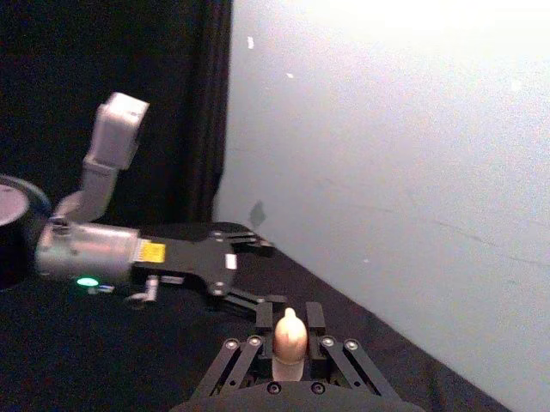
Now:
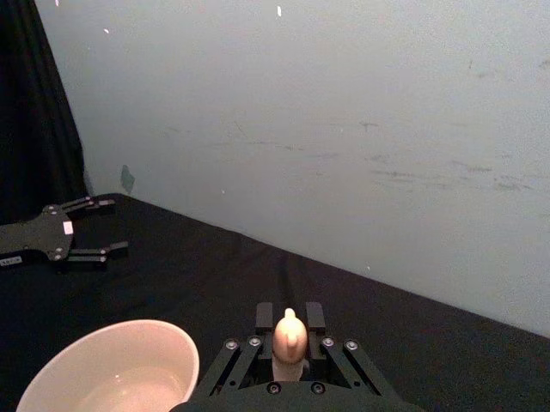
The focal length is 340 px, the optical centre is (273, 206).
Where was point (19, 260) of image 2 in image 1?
[180, 281]
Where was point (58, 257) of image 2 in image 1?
[217, 292]
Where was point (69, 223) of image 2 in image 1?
[232, 257]
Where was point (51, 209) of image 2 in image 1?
[218, 235]
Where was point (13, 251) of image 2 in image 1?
[179, 271]
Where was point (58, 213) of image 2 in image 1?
[223, 241]
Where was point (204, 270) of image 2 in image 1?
hidden
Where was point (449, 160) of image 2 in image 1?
out of view
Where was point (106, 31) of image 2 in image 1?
[290, 76]
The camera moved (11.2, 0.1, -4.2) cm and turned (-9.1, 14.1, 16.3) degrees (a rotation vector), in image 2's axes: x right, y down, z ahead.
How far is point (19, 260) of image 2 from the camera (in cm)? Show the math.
Same point in image 1: (180, 281)
Lens distortion: small
With the camera's turn undone = (180, 281) rotated by (9.1, -14.1, -16.3) degrees = (107, 268)
Parallax in x = 107 - 19 = 88 px
Pixels from centre = 107 - 273 = -166 px
Depth = (focal length * move right - pixels from centre * move ahead) / parallax = (340 * 11.2 - (-166) * (-4.2)) / 88 = (3808 - 697.2) / 88 = 3110.8 / 88 = 35.4 cm
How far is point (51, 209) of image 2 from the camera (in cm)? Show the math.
Same point in image 1: (218, 235)
Lens distortion: small
With the camera's turn undone = (218, 235) rotated by (9.1, -14.1, -16.3) degrees = (132, 209)
Parallax in x = 132 - 51 = 81 px
Pixels from centre = 132 - 273 = -141 px
Depth = (focal length * move right - pixels from centre * move ahead) / parallax = (340 * 11.2 - (-141) * (-4.2)) / 81 = (3808 - 592.2) / 81 = 3215.8 / 81 = 39.7 cm
